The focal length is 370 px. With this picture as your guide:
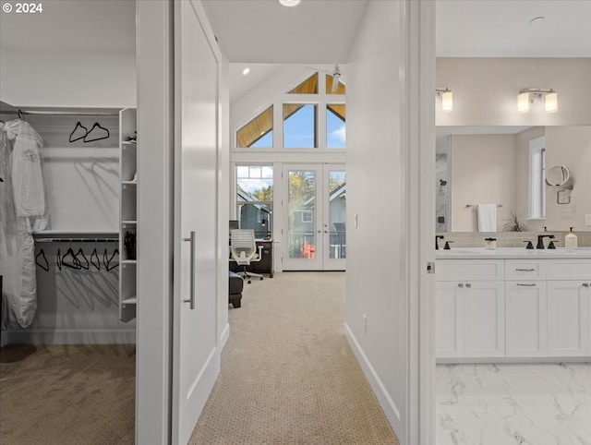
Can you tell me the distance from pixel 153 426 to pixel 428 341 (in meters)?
1.25

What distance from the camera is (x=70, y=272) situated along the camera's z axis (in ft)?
10.5

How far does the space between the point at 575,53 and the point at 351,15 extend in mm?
2166

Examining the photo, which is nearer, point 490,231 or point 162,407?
point 162,407

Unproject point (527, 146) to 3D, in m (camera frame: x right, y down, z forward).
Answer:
(2.09, -0.68, 3.31)

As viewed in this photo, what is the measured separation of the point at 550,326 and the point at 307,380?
6.05 feet

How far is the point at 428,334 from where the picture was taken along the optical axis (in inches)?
65.9

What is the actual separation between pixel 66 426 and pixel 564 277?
334 cm

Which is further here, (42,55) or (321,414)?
(42,55)

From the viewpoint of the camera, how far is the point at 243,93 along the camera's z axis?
765 cm

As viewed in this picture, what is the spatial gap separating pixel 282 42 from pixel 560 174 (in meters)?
2.72

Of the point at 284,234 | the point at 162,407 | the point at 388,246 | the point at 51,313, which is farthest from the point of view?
the point at 284,234

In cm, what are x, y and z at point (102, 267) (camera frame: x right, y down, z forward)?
(-167, 39, 319)

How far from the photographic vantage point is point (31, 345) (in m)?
3.13

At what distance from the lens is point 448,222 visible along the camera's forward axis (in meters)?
3.31

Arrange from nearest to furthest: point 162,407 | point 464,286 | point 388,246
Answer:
point 162,407, point 388,246, point 464,286

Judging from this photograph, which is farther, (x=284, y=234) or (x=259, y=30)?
(x=284, y=234)

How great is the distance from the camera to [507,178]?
3281mm

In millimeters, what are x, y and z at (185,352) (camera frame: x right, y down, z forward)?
(-505, 594, 1689)

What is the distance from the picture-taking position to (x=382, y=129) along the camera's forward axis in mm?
2129

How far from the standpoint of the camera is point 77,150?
3.16 meters

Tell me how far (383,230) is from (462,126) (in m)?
1.81

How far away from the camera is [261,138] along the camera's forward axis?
777 centimetres
